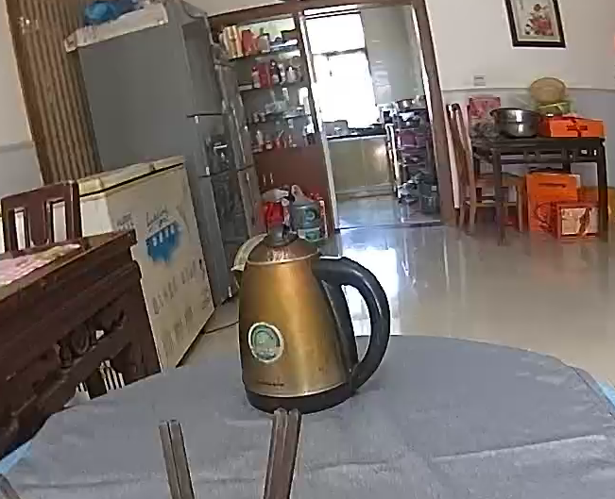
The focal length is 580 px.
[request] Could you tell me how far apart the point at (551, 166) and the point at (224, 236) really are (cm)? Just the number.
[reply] 268
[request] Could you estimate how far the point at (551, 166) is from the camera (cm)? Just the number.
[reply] 433
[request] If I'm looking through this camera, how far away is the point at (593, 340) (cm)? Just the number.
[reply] 232
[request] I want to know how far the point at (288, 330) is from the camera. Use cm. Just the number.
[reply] 72
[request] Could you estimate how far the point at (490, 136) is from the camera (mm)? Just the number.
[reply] 4185
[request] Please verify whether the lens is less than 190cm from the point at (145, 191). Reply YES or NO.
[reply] NO
